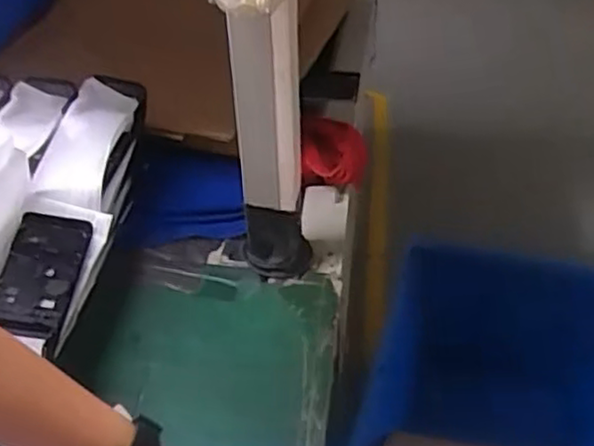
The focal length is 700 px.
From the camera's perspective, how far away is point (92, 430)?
477mm

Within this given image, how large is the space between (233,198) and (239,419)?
31.6 centimetres

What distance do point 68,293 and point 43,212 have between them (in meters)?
0.134

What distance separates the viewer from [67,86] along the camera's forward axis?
3.127ft

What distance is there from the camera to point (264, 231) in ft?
2.778

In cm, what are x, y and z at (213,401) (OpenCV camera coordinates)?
(-9.0, 19.4, 76.4)

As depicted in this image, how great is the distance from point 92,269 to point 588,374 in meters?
1.103

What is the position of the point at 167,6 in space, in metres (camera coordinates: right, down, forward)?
(-0.238, -0.397, 1.292)

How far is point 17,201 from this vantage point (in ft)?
2.537

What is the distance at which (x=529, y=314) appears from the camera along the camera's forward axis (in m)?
1.454

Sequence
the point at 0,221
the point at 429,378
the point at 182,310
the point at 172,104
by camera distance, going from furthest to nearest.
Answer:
1. the point at 429,378
2. the point at 172,104
3. the point at 182,310
4. the point at 0,221

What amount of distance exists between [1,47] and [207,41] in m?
0.356

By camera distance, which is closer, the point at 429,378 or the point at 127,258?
the point at 127,258

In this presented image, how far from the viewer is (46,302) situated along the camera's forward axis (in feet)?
2.386

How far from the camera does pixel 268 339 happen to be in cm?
80.2

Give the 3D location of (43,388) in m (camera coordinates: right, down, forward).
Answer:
(-0.170, 0.111, 0.472)

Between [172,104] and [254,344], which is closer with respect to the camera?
[254,344]

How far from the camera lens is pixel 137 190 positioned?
98.6cm

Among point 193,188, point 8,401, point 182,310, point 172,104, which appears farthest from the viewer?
point 172,104

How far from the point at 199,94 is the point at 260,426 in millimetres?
754

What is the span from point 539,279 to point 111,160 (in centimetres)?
90.0

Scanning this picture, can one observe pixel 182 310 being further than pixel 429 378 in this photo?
No

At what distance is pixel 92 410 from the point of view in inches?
19.07
